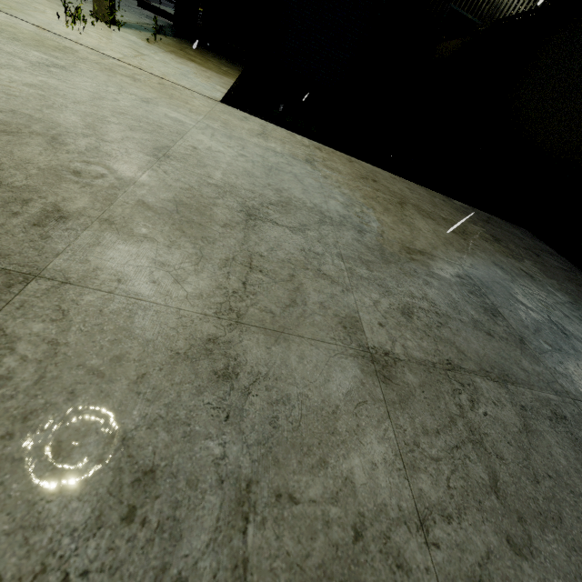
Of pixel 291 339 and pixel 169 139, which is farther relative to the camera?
pixel 169 139

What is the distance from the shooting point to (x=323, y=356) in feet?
3.75

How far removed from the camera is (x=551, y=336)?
6.87 ft

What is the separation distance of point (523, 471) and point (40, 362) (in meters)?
1.62

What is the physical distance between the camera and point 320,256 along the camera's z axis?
172 cm

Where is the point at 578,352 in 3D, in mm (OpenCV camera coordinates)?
(2032, 433, 2055)

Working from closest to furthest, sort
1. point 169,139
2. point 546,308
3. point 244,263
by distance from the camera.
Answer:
point 244,263 < point 169,139 < point 546,308

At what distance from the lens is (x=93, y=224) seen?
1223 millimetres

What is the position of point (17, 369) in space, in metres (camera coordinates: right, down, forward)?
(-0.69, 0.20, 0.73)

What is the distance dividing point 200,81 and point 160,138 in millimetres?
2956

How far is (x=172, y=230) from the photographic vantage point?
4.56 feet

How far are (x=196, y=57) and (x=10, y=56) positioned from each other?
4.87m

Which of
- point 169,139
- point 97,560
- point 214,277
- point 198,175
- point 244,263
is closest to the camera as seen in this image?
point 97,560

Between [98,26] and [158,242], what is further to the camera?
[98,26]

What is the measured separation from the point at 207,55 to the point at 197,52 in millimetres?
267

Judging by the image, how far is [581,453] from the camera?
1271 mm

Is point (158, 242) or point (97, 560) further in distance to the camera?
point (158, 242)

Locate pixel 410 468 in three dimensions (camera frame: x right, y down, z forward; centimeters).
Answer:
(38, 56, 92)

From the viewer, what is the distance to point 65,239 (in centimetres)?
110

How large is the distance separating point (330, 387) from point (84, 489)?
28.4 inches

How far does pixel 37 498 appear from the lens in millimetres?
579

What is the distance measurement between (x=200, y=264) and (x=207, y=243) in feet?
0.58

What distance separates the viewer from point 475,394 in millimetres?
1306
